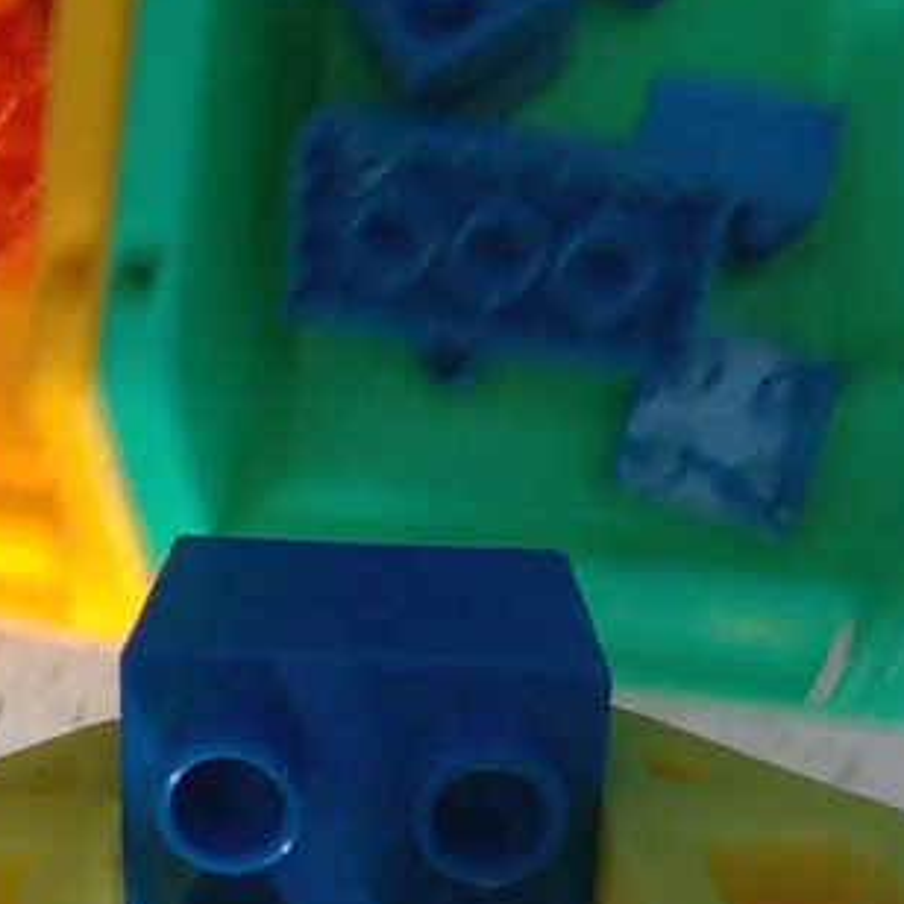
Give me the range from the camera to the blue brick at (723, 441). In centimetres, please. Reply in plain English. Answer: The blue brick at (723, 441) sits about 19.3 centimetres away.
What does the blue brick at (723, 441) measure across in centimetres? Reply in plain English. Answer: Just about 3.1 centimetres.
Length of the straight line joining the blue brick at (723, 441) and the blue lego at (365, 732) in centimetres? Reply in plain English. Answer: Looks like 13.6 centimetres.
